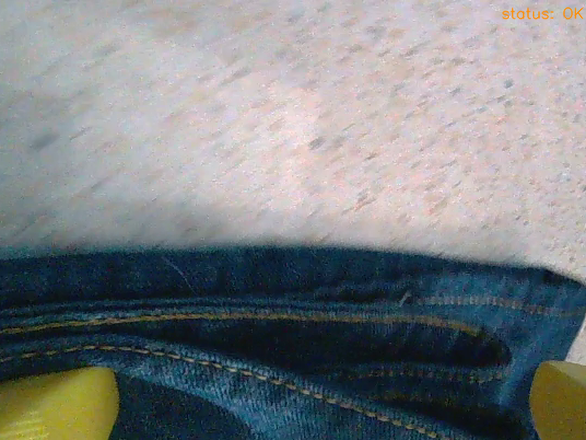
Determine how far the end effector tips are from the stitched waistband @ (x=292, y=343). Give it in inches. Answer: around 1.3in
